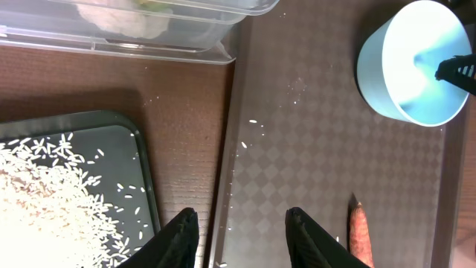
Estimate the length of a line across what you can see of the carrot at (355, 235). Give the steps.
Physical span ≈ 2.0 cm
Opposite edges: (349, 237), (368, 234)
Apparent span = √((368 − 349)² + (237 − 234)²) = 19 px
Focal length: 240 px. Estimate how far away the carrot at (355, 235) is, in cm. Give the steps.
Depth = focal length × physical span / apparent span = 240 × 2.0 / 19 = 25.3 cm
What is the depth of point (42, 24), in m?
0.17
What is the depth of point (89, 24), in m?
0.17
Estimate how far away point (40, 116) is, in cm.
18.3
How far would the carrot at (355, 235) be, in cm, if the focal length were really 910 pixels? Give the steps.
Depth = focal length × physical span / apparent span = 910 × 2.0 / 19 = 95.8 cm
